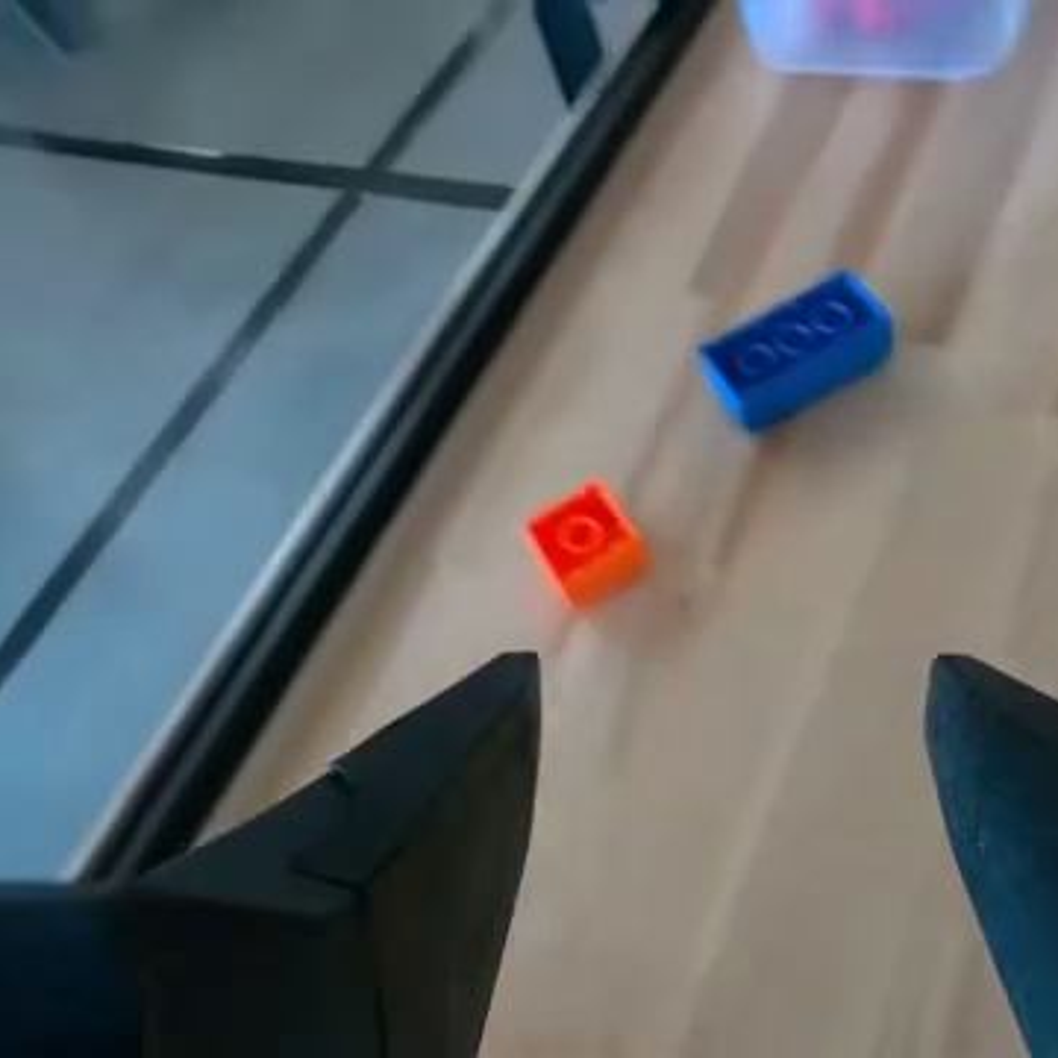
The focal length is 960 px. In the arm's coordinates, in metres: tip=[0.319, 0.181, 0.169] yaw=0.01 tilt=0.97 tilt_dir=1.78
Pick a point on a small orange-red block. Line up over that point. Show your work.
Small orange-red block: at (592, 553)
Going straight down, the gripper lands at: (890, 970)
Offset right in the image ≈ -0.081 m
Offset up in the image ≈ 0.130 m
Image right, in the arm's axes = (cos(yaw), sin(yaw)) = (cos(0.01), sin(0.01)) = (1.000, 0.010)
Image up, in the arm's axes = (-sin(yaw), cos(yaw)) = (-0.010, 1.000)
Move = offset right × image right + offset up × image up = -0.081 × (1.000, 0.010) + 0.130 × (-0.010, 1.000) = (-0.082, 0.129) m
New position = tip + move = (0.319, 0.181) + (-0.082, 0.129) = (0.237, 0.310) m
Length of the move = √((-0.082)² + 0.129²) = 0.153 m
Lined up before the move (within 0.02 m)? 0.153 ≥ 0.02, so no
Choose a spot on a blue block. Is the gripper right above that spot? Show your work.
Blue block: at (809, 348)
Going straight down, the gripper lands at: (890, 970)
Offset right in the image ≈ -0.001 m
Offset up in the image ≈ 0.200 m
Image right, in the arm's axes = (cos(yaw), sin(yaw)) = (cos(0.01), sin(0.01)) = (1.000, 0.010)
Image up, in the arm's axes = (-sin(yaw), cos(yaw)) = (-0.010, 1.000)
Move = offset right × image right + offset up × image up = -0.001 × (1.000, 0.010) + 0.200 × (-0.010, 1.000) = (-0.003, 0.200) m
New position = tip + move = (0.319, 0.181) + (-0.003, 0.200) = (0.316, 0.381) m
Length of the move = √((-0.003)² + 0.200²) = 0.200 m
Lined up (within 0.02 m)? 0.200 ≥ 0.02, so no
